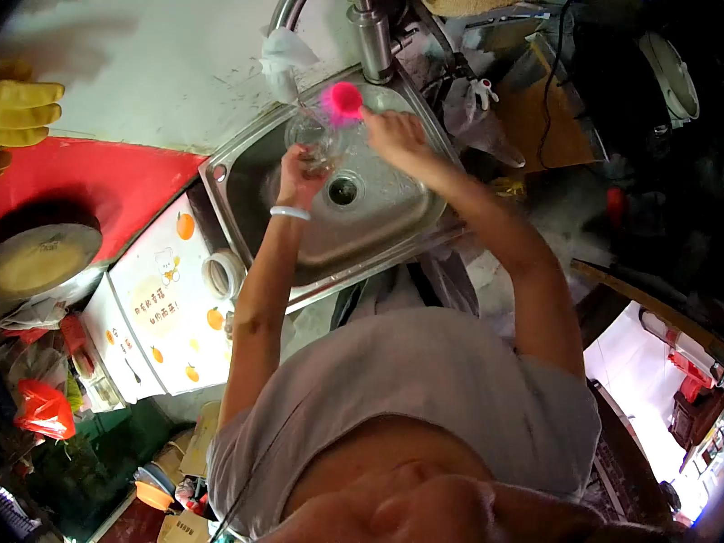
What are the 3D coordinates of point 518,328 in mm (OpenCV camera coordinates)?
(160, 57, 246)

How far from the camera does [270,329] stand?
0.364 metres

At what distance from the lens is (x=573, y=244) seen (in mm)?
1149

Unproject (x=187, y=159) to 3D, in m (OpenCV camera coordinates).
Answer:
(-0.361, -0.235, 0.463)

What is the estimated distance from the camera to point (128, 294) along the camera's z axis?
2.161 feet

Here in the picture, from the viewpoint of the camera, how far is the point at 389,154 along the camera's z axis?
0.335 metres

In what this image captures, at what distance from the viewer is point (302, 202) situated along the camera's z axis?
40.7 cm

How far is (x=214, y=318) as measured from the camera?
2.010ft

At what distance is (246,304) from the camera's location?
359 millimetres

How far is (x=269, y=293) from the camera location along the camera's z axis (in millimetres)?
368

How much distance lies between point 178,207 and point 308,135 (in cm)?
38.9

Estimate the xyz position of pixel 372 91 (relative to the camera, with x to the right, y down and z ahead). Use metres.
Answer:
(0.028, -0.385, 0.504)

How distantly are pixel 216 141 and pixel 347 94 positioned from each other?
28.8cm

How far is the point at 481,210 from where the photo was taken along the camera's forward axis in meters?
0.300
